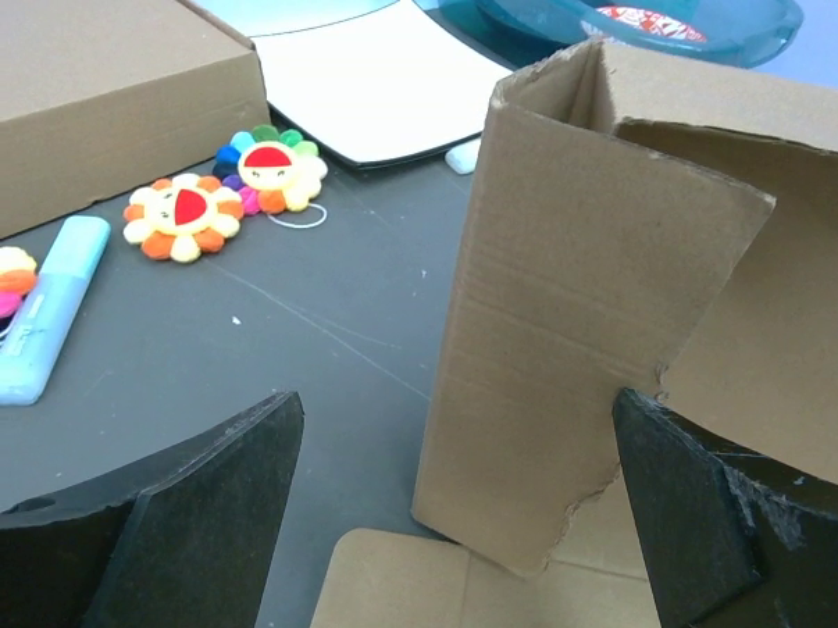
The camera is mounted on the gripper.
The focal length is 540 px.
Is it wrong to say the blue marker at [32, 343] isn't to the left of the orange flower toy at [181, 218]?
Yes.
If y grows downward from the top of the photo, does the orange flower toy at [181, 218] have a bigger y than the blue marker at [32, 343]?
No.
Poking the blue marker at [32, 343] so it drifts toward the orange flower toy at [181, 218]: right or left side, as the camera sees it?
Left.
